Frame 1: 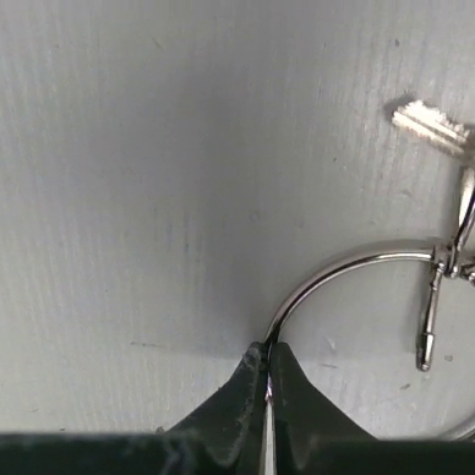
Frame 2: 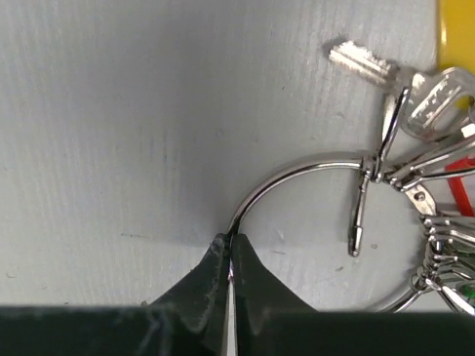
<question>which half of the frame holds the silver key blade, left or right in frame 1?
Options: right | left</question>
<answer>right</answer>
